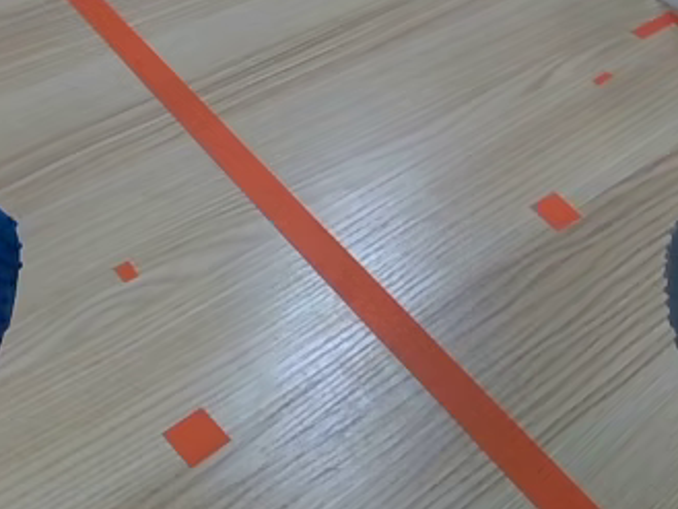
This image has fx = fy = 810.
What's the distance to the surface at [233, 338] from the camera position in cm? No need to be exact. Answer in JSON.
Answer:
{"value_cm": 36}
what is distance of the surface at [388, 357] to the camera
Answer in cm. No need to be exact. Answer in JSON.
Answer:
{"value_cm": 36}
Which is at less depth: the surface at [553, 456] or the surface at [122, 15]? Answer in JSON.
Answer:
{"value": "surface at [553, 456]"}
